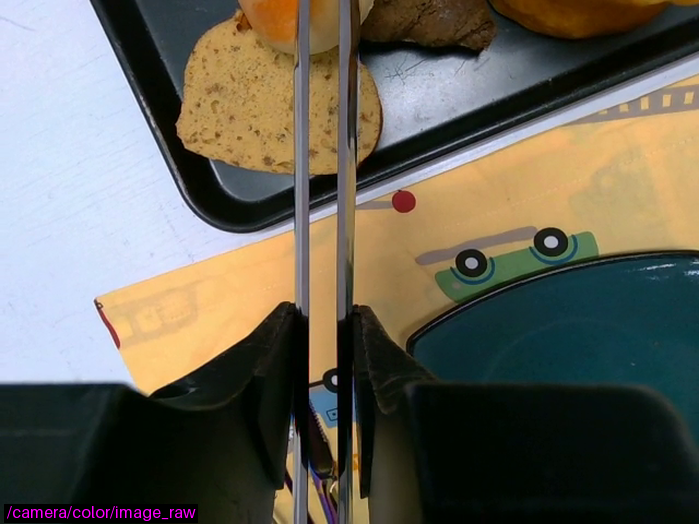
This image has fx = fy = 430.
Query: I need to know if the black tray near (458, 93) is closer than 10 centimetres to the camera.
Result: No.
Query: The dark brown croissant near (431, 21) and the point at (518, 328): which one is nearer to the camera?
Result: The dark brown croissant near (431, 21).
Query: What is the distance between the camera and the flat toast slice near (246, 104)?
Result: 23 centimetres.
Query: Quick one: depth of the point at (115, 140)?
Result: 27 centimetres.
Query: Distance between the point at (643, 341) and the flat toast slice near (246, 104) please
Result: 26 centimetres.
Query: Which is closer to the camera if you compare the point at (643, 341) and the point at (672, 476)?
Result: The point at (672, 476).
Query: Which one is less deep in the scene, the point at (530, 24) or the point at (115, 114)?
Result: The point at (530, 24).
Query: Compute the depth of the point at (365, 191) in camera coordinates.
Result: 26 centimetres.
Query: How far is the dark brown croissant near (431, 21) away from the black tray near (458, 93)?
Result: 5 centimetres.
